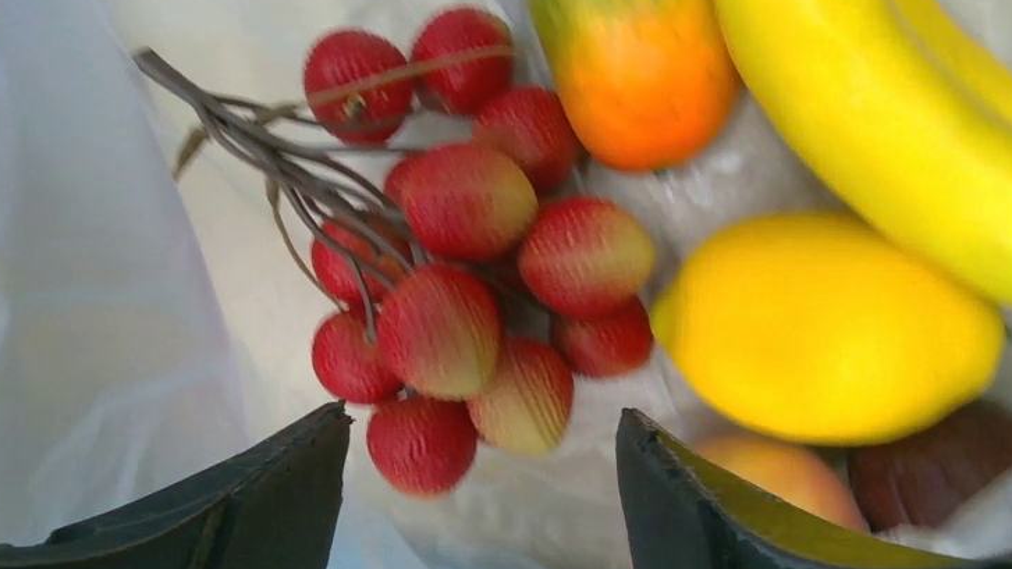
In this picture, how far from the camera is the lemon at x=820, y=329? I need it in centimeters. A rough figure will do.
It's about 16 centimeters away.

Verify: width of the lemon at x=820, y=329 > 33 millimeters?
Yes

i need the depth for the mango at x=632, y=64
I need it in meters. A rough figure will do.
It's roughly 0.16 meters from the lens.

